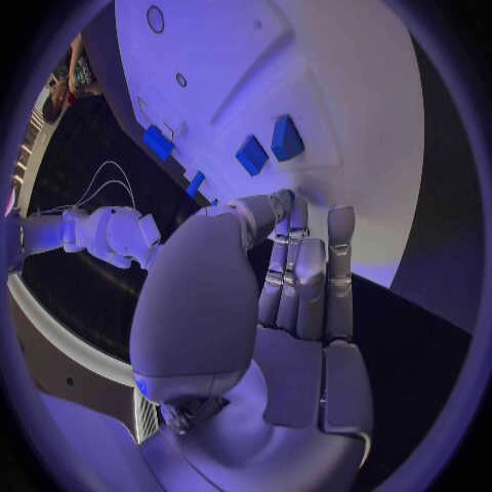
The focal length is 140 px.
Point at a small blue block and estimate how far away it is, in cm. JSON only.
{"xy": [251, 154], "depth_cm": 9.6}
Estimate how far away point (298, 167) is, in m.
0.096
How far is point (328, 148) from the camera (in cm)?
6.8
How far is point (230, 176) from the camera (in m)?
0.181
